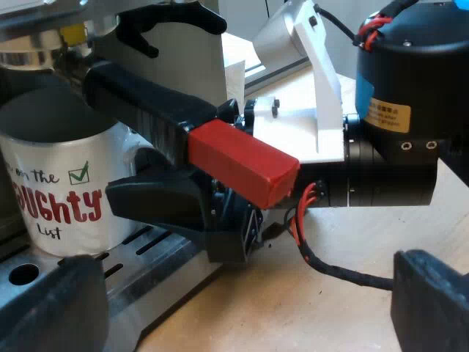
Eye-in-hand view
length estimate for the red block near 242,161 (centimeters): 5
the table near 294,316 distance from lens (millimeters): 350
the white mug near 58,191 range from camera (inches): 11
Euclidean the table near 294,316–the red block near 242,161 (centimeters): 21
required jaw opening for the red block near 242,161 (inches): 1
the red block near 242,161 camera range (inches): 7
